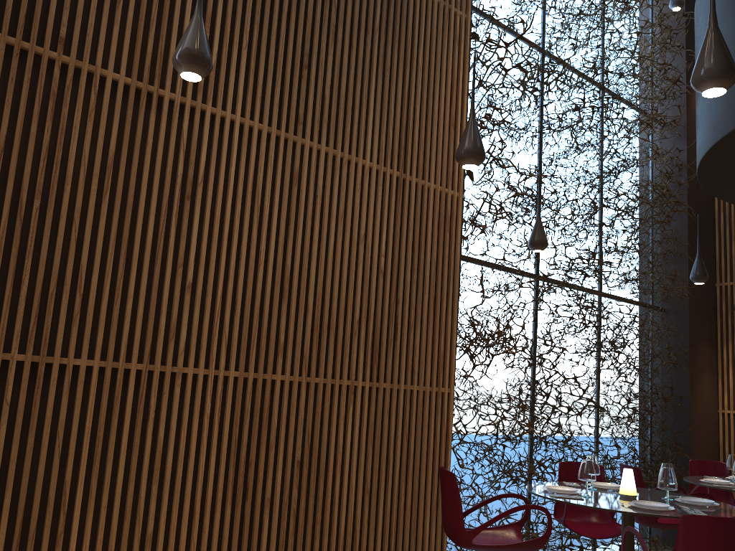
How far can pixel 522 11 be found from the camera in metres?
7.40

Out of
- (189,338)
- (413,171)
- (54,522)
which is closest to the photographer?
(54,522)

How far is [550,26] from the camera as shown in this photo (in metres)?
8.33

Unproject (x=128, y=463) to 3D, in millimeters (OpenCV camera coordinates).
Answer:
(-1570, 1124, 4173)

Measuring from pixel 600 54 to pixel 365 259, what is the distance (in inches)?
222

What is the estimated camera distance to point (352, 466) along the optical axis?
524cm

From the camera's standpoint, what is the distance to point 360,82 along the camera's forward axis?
561 centimetres

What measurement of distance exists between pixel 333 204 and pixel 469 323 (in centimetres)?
203

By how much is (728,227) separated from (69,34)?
9.41 meters

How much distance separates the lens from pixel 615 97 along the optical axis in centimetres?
877

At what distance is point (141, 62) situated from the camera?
4446 millimetres

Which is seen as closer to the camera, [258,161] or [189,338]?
[189,338]

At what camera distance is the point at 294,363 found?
4.99 m

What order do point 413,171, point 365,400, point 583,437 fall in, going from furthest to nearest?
1. point 583,437
2. point 413,171
3. point 365,400

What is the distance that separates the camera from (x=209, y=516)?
443 centimetres

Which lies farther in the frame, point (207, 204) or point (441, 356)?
point (441, 356)

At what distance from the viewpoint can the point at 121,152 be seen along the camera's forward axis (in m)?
4.28

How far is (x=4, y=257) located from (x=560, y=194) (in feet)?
21.2

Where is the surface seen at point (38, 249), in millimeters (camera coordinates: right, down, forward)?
(-2038, -268, 3941)

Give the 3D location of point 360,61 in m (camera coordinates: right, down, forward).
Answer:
(-0.06, -2.05, 5.63)

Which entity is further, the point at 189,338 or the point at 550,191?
the point at 550,191

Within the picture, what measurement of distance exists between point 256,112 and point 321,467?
2.83 metres

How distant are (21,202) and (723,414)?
9574mm
